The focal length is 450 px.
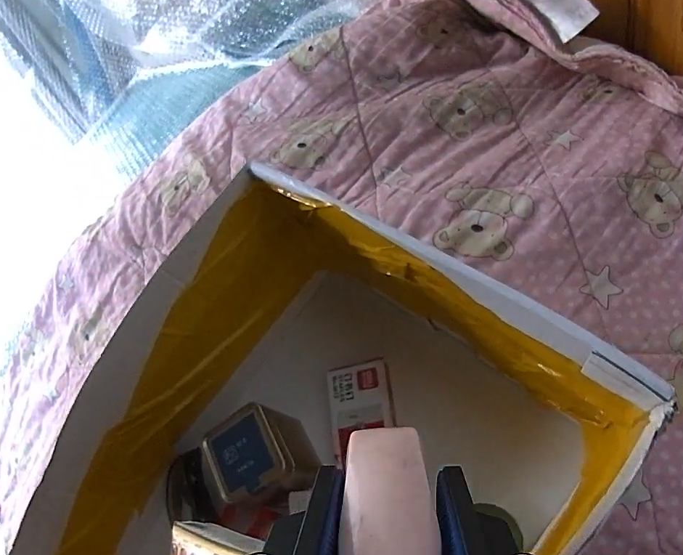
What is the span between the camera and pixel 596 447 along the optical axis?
0.618 feet

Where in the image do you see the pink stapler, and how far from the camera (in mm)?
(388,522), 89 mm

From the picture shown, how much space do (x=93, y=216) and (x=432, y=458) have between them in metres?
0.538

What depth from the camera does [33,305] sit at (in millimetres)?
490

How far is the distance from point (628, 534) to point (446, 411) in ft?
0.434

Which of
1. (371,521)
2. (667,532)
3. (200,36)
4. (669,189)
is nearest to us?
(371,521)

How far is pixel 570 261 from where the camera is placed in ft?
0.856

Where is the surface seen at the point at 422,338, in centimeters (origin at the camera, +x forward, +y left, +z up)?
(27.7, -5.1, -3.8)

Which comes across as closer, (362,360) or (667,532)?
(667,532)

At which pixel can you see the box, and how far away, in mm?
[624, 370], 121 mm

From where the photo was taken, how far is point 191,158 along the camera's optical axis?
41.8cm

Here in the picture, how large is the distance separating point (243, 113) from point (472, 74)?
21.7cm

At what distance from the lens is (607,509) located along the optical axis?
0.102 meters

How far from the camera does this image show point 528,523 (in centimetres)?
20.1

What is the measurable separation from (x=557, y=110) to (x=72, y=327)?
0.522 metres

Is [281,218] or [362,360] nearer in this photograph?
[281,218]

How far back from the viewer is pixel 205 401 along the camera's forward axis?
11.30 inches

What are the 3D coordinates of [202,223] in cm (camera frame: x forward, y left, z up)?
(23.0, 7.3, 3.0)

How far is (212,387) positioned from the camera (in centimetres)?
28.7
